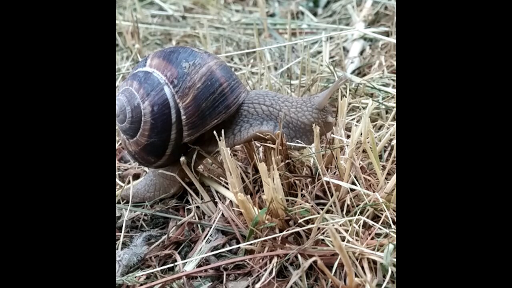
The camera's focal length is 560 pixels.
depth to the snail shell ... 172 mm
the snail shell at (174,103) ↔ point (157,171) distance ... 27 mm
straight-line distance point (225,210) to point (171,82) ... 43 mm
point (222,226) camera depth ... 162 mm
